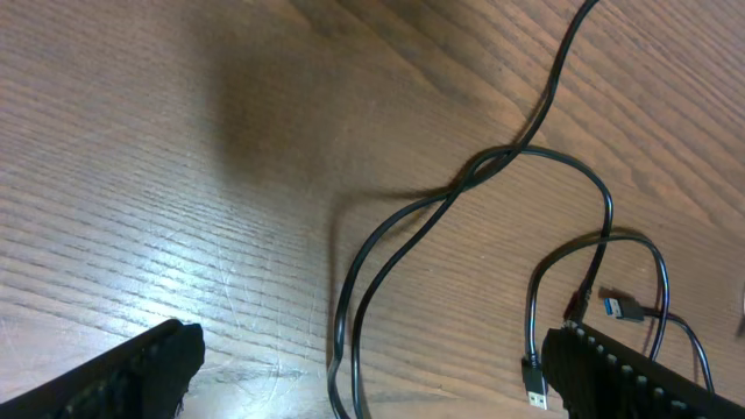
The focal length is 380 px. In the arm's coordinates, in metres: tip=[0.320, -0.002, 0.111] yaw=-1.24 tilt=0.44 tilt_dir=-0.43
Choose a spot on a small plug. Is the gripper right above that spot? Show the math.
Small plug: at (624, 309)
Going straight down, the gripper lands at: (305, 240)
Gap right in the picture ≈ 0.238 m
Gap up in the picture ≈ -0.066 m
Picture right, in the arm's axes = (cos(yaw), sin(yaw)) = (cos(-1.24), sin(-1.24)) = (0.325, -0.946)
Picture up, in the arm's axes = (-sin(yaw), cos(yaw)) = (0.946, 0.325)
Move = gap right * picture right + gap up * picture up = 0.238 * (0.325, -0.946) + (-0.066) * (0.946, 0.325) = (0.015, -0.247) m
Goal = tip + move = (0.320, -0.002) + (0.015, -0.247) = (0.335, -0.249) m
Distance to move = sqrt(0.015^2 + (-0.247)^2) = 0.247 m
Lined up (within 0.02 m)? 0.247 >= 0.02, so no
